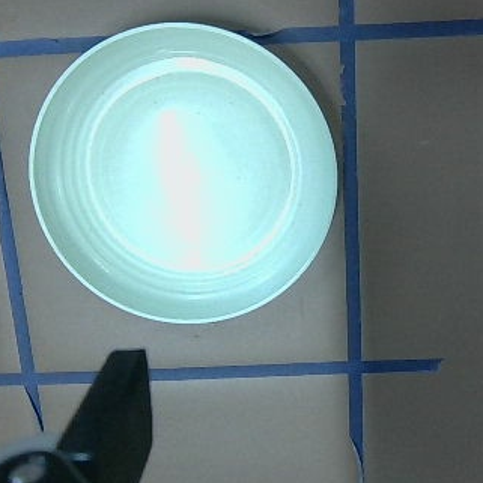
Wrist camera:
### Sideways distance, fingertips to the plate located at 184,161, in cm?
left by 10.0

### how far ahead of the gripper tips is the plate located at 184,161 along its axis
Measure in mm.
311

